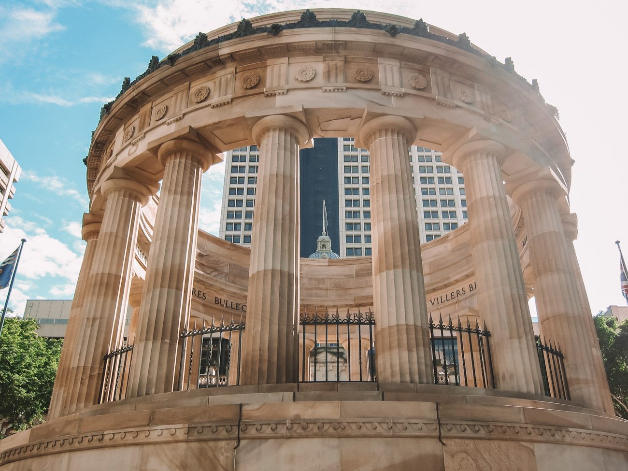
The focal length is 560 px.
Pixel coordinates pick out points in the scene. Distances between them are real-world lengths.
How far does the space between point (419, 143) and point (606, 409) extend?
553 inches

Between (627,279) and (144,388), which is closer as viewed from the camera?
(144,388)

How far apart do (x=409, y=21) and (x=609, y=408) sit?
65.7ft

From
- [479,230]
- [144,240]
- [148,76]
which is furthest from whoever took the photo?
[144,240]

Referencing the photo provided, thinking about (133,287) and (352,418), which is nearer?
(352,418)

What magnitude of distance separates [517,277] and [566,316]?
445cm

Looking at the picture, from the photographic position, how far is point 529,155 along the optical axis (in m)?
26.1

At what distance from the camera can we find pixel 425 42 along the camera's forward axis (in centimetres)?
2479

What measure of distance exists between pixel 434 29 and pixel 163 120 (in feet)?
46.5

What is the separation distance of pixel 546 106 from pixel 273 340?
63.0 ft

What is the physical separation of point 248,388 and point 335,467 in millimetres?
4138

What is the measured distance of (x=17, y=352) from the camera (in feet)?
153

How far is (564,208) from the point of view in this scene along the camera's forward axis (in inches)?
1146

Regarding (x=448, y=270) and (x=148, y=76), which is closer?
(x=148, y=76)

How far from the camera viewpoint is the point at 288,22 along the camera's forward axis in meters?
27.4

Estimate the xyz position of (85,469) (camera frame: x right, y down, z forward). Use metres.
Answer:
(-6.15, 6.32, 15.29)

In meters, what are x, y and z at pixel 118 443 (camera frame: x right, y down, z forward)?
(-5.23, 5.55, 15.13)

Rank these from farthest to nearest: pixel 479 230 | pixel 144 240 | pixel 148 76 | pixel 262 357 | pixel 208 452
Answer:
pixel 144 240, pixel 148 76, pixel 479 230, pixel 262 357, pixel 208 452

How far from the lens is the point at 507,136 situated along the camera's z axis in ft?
83.3

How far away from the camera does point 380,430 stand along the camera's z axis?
14.3 m

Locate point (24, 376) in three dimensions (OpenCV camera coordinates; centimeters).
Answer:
(-2349, 1143, 4632)

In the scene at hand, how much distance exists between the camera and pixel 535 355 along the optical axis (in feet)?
64.5

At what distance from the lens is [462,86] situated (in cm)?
2571
